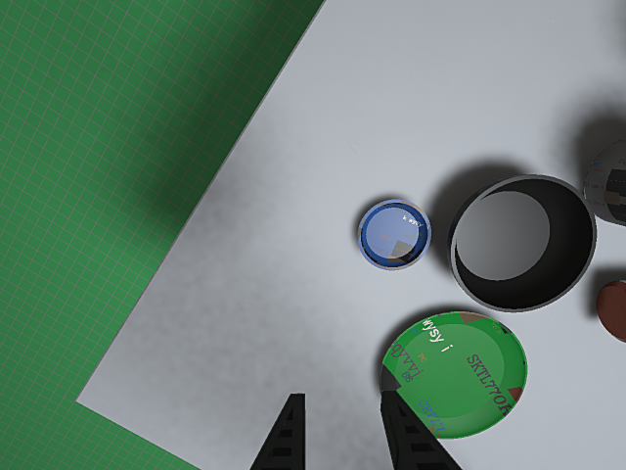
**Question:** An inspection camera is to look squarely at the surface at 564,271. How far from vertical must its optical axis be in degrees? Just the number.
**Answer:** 75

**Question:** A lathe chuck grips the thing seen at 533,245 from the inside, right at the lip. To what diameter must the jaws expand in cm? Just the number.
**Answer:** 10.7

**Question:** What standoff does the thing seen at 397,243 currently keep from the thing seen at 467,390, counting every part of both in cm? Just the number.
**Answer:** 5.3

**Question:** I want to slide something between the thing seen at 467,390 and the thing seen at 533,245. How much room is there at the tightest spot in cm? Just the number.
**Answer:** 2.2

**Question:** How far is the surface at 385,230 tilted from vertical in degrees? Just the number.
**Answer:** 90

